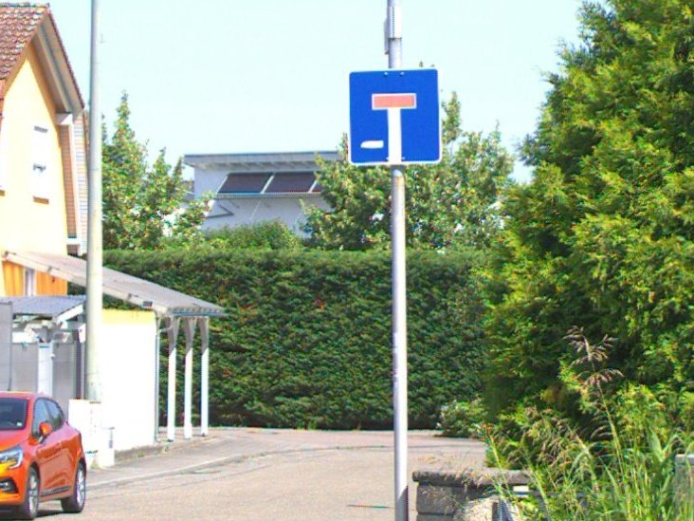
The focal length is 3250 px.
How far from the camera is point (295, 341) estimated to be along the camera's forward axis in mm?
76494

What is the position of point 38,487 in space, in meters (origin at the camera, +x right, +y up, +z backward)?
(-3.35, -2.45, -35.26)

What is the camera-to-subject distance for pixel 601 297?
1766 centimetres

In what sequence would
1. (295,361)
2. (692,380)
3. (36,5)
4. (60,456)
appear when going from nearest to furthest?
(692,380) < (60,456) < (36,5) < (295,361)

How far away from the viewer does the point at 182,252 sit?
252 feet

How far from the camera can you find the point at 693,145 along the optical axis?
57.8 ft

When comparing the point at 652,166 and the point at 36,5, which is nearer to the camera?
the point at 652,166

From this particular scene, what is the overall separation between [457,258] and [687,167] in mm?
58112

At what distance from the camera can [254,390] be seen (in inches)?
3027

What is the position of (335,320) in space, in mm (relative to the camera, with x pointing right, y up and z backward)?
(-279, -1385, -76278)

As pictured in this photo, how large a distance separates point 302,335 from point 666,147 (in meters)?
58.9

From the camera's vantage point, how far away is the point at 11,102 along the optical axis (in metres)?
59.7

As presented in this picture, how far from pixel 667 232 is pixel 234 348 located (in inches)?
1987

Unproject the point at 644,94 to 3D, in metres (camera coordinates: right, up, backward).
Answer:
(1.64, 0.91, -17.96)

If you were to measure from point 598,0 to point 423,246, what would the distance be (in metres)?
58.4

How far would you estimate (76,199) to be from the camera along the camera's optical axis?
217ft

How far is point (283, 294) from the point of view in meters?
76.5

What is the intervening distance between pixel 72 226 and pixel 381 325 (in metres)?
12.5

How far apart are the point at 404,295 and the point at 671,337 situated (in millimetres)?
58768

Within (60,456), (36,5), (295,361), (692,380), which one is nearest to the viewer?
(692,380)

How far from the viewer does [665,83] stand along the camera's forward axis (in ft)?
58.8

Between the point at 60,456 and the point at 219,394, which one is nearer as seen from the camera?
the point at 60,456

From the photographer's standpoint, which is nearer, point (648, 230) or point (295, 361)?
point (648, 230)
